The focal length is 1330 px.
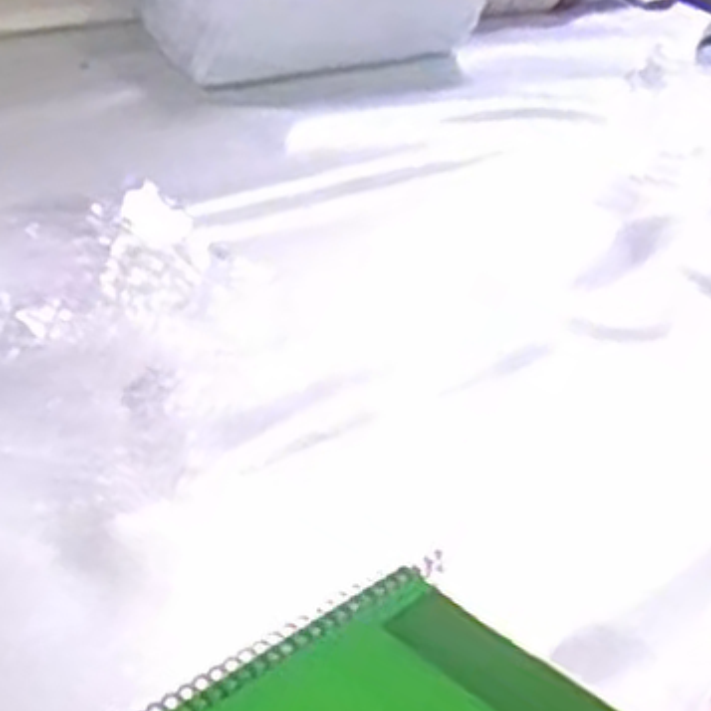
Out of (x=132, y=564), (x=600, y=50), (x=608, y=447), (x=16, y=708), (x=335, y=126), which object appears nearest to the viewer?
(x=16, y=708)

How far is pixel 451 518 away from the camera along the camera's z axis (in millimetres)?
682

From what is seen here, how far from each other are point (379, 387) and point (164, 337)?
0.756ft

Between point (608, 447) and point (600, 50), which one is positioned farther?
point (600, 50)

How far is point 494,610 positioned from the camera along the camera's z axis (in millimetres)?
628

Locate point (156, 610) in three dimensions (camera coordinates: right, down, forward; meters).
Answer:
(-0.089, 0.114, 0.587)

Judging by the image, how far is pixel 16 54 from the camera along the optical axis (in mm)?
1115

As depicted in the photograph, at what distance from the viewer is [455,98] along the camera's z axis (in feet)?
3.666

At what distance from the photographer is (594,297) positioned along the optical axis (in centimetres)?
86.0

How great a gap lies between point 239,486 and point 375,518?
7.0 centimetres

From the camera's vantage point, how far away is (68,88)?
104.9 centimetres

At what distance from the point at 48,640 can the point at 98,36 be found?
28.62 inches

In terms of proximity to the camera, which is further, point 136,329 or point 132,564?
point 132,564

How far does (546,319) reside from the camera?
832 mm

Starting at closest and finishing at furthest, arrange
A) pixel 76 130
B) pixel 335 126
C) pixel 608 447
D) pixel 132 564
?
pixel 132 564 < pixel 608 447 < pixel 76 130 < pixel 335 126

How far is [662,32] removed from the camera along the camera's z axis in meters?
1.368

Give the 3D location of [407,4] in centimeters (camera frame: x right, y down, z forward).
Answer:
(4.2, -29.2, 114.3)

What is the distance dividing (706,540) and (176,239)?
313 millimetres

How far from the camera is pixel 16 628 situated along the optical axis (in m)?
0.569

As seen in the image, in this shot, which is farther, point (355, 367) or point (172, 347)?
point (355, 367)

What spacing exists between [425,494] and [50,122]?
17.90 inches

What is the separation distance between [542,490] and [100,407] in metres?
0.262

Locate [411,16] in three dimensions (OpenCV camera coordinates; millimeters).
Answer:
(46, -284, 1150)
